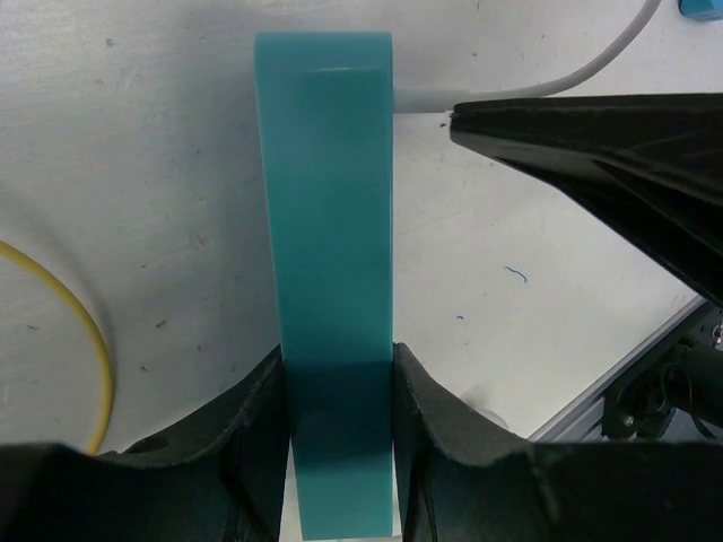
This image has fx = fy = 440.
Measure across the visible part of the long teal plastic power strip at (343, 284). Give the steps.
Actual span: about 2.9 cm
Edge pixels: (276, 286), (391, 284)
Apparent span = sqrt((391 - 276)^2 + (286 - 284)^2) = 115 px
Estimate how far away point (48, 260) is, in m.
0.12
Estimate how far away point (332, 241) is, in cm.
10.8
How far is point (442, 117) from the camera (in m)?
0.18
